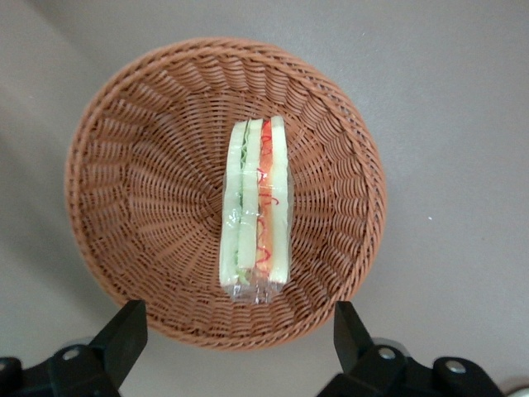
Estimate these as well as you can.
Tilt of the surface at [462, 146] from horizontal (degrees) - 0°
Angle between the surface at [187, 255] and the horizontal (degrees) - 3°
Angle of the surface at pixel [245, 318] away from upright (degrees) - 29°
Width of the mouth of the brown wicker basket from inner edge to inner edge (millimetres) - 273 millimeters
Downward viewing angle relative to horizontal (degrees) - 75°
